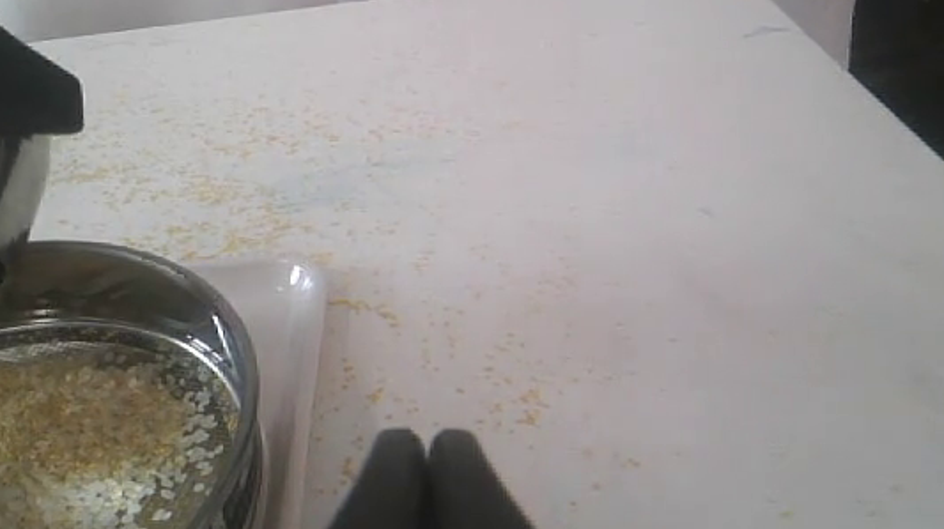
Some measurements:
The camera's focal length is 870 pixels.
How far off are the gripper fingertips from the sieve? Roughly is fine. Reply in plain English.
Roughly 0.28 m.
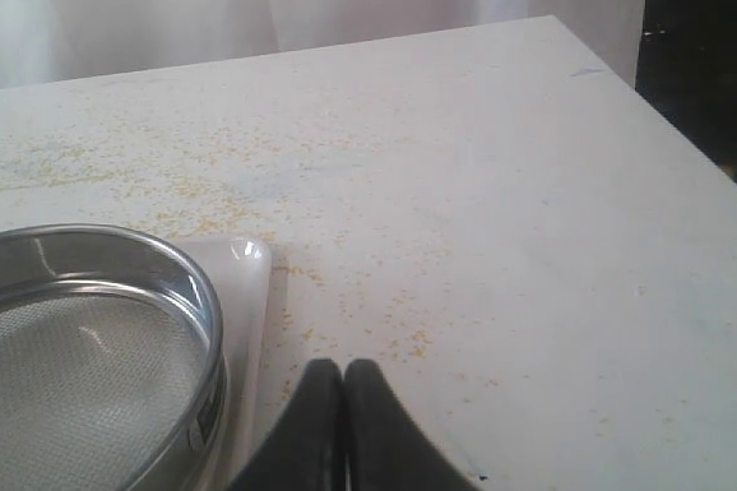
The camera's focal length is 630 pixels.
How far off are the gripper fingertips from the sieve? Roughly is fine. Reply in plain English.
Roughly 0.25 m.
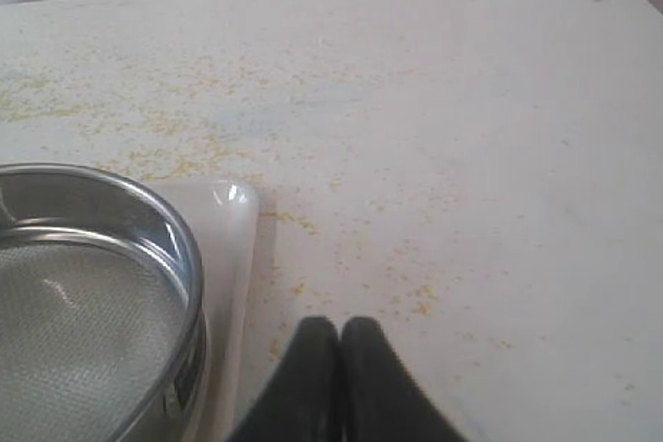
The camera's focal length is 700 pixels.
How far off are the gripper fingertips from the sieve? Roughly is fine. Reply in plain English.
Roughly 0.25 m.
